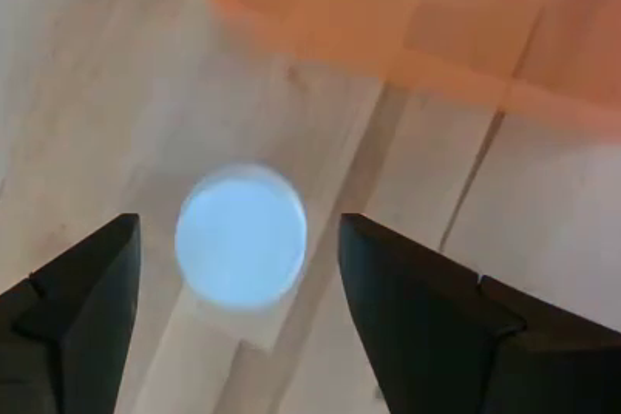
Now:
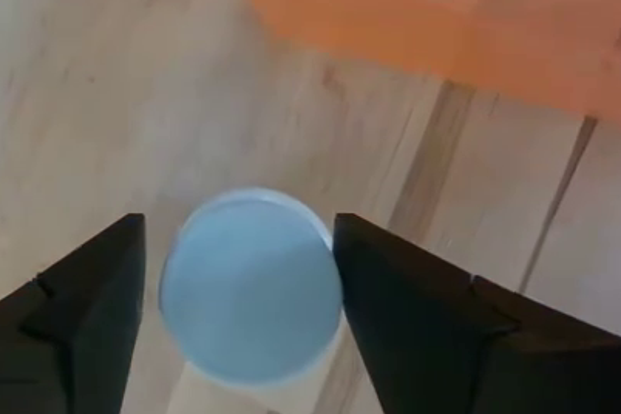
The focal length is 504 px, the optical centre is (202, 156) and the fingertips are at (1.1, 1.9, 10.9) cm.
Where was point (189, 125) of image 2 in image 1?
[180, 114]
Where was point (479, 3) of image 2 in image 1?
[409, 29]
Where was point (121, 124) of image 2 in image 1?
[123, 112]
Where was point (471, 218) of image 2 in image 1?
[404, 189]
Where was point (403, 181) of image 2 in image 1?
[351, 160]
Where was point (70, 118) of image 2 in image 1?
[80, 106]
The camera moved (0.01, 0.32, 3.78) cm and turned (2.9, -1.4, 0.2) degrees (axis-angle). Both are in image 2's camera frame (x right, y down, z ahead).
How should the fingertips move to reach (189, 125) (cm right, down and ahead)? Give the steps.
Match in image 1: (180, 114)
Lens distortion: small, but the point shifts too little to triangulate reliably
Depth ≈ 17.0 cm
Right of the camera = (x - centre x) * depth / focal length = (189 - 202) * 17.0 / 504 = -0.4 cm
Down from the camera = (y - centre y) * depth / focal length = (125 - 156) * 17.0 / 504 = -1.0 cm
Offset = (right, down, depth) - fingertips = (-0.4, -1.0, 17.0) - (1.1, 1.9, 10.9) = (-1.5, -2.9, 6.1) cm
Would closing now pinch that exact spot? no
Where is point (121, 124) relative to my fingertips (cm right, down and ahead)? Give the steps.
Match in image 1: (123, 112)
Lens distortion: small
Corrected for the turn = (123, 112) rotated by (-2.9, 1.4, -0.2) degrees = (136, 138)
Disparity in x = 136 - 121 = 15 px
Pixels from centre = 136 - 202 = -66 px
Depth = (focal length * move right - pixels from centre * move ahead) / disparity = (504 * 0.01 - (-66) * 3.78) / 15 = (5.04 - (-249.48)) / 15 = 254.52 / 15 = 17.0 cm
Right of the camera = (x - centre x) * depth / focal length = (121 - 202) * 17.0 / 504 = -2.7 cm
Down from the camera = (y - centre y) * depth / focal length = (124 - 156) * 17.0 / 504 = -1.1 cm
Offset = (right, down, depth) - fingertips = (-2.7, -1.1, 17.0) - (1.1, 1.9, 10.9) = (-3.8, -3.0, 6.1) cm
Would closing now pinch that exact spot? no
